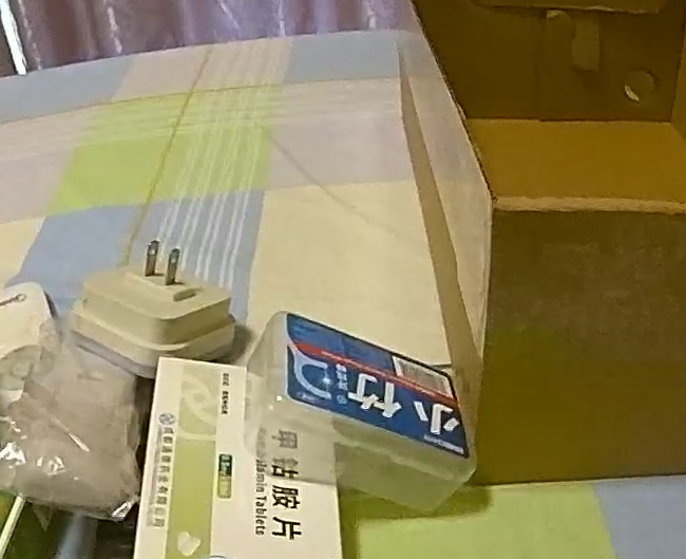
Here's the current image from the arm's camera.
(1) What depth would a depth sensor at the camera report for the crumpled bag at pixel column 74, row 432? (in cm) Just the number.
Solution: 26.9
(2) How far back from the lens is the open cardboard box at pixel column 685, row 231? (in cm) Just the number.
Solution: 23.3
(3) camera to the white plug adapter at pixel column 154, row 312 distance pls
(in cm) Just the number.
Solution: 33.9
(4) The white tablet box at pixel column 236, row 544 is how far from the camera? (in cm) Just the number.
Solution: 24.9
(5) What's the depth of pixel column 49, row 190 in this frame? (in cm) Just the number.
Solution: 52.6
